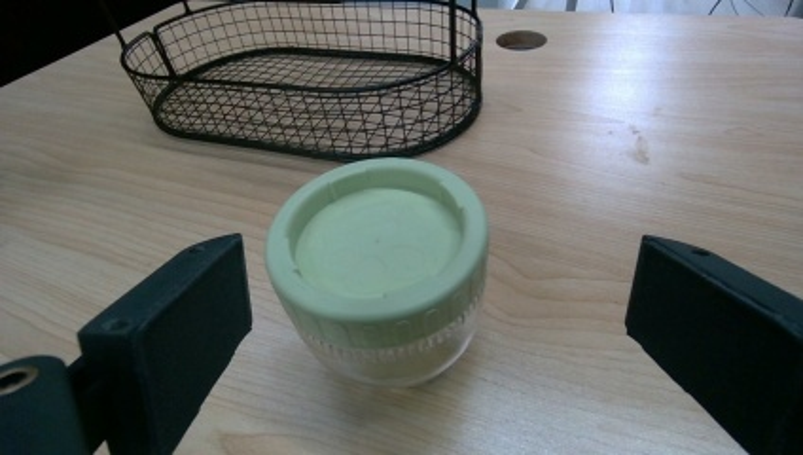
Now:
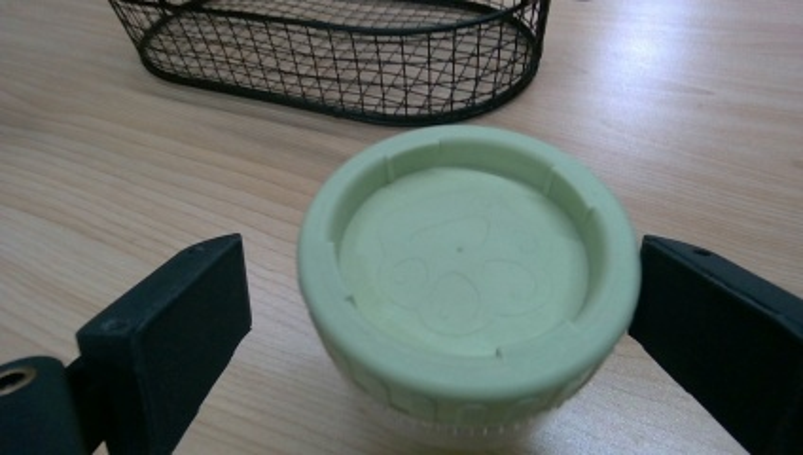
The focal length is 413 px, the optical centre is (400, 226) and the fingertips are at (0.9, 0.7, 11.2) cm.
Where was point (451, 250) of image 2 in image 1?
[372, 241]
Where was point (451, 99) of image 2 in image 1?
[406, 138]
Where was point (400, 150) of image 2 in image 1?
[338, 178]
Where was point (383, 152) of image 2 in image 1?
[327, 180]
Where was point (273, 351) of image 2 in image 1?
[264, 341]
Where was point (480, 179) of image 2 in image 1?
[396, 194]
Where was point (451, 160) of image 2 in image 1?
[377, 182]
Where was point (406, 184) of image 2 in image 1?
[345, 201]
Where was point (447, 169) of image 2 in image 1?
[375, 189]
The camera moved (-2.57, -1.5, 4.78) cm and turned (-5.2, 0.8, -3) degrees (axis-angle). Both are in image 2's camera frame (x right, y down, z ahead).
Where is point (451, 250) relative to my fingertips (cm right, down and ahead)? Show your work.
In image 1: (372, 241)
Lens distortion: small
Corrected for the turn = (372, 241) rotated by (5.2, -0.8, 3) degrees = (366, 202)
Shift in x = 366 − 451 = -85 px
Pixels from centre = 366 − 400 = -34 px
Depth = (focal length × move right − pixels from centre × move ahead) / shift = (413 × (-2.57) − (-34) × 4.78) / (-85) = (-1061.41 − (-162.52)) / (-85) = -898.89 / (-85) = 10.6 cm
Right of the camera = (x − centre x) × depth / focal length = (451 − 400) × 10.6 / 413 = 1.3 cm
Down from the camera = (y − centre y) × depth / focal length = (250 − 226) × 10.6 / 413 = 0.6 cm
From the fingertips = (right, down, depth) − fingertips = (1.3, 0.6, 10.6) − (0.9, 0.7, 11.2) = (0.4, -0.1, -0.6) cm
Would the fingertips close on that exact spot? yes
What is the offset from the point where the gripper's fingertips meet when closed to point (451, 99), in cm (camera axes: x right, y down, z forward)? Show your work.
In image 1: (406, 138)
Lens distortion: small
Corrected for the turn = (406, 138) rotated by (5.2, -0.8, 3) degrees = (406, 98)
Shift in x = 406 − 451 = -45 px
Pixels from centre = 406 − 400 = 6 px
Depth = (focal length × move right − pixels from centre × move ahead) / shift = (413 × (-2.57) − 6 × 4.78) / (-45) = (-1061.41 − 28.68) / (-45) = -1090.09 / (-45) = 24.2 cm
Right of the camera = (x − centre x) × depth / focal length = (451 − 400) × 24.2 / 413 = 3.0 cm
Down from the camera = (y − centre y) × depth / focal length = (99 − 226) × 24.2 / 413 = -7.4 cm
From the fingertips = (right, down, depth) − fingertips = (3.0, -7.4, 24.2) − (0.9, 0.7, 11.2) = (2.1, -8.1, 13.0) cm
Would the fingertips close on that exact spot? no
